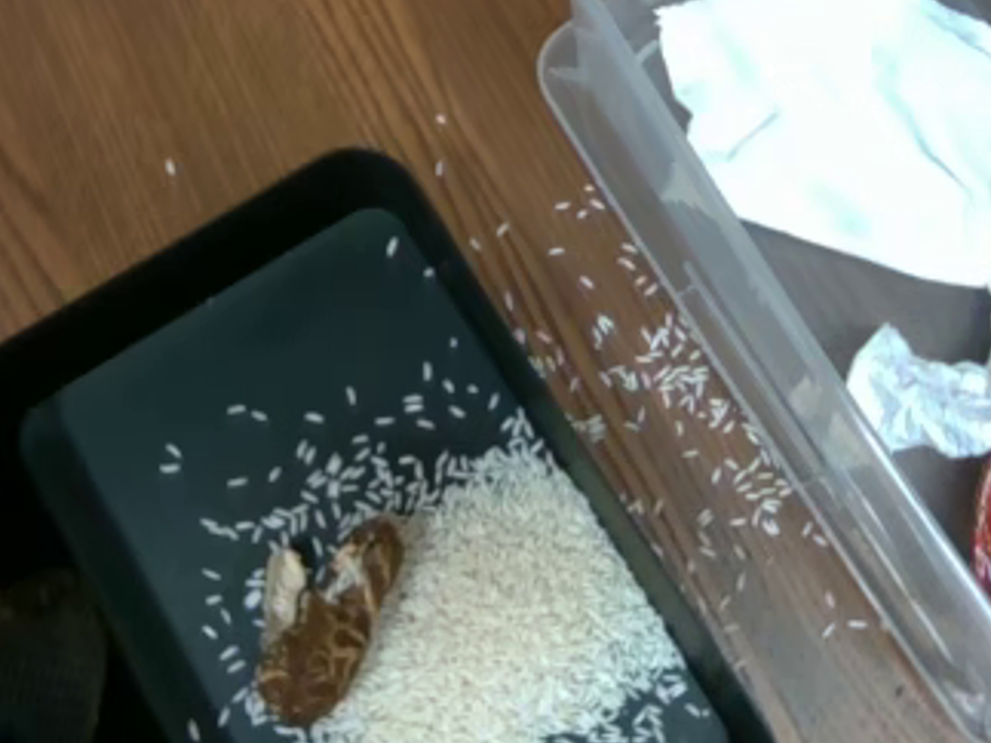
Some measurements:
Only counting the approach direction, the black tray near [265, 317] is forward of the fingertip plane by 11 inches.
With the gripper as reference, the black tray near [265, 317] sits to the left.
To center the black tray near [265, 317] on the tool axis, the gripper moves 5 inches left and 4 inches down.
